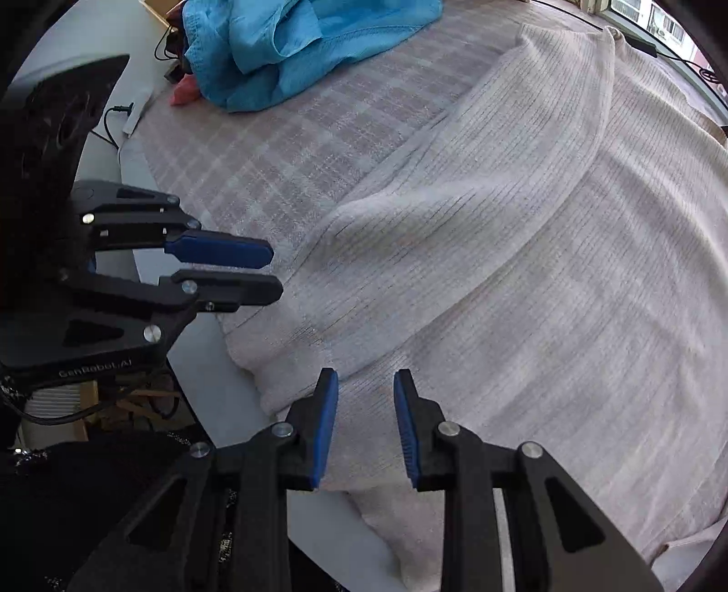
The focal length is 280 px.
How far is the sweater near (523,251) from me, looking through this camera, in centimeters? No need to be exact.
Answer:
12 cm.
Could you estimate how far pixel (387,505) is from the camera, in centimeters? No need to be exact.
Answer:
12 cm.
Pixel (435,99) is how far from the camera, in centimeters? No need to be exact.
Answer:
15 cm.
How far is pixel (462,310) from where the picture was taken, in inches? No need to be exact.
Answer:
5 in.
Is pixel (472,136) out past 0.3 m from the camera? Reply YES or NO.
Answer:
NO.
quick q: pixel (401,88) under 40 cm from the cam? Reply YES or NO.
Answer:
YES.
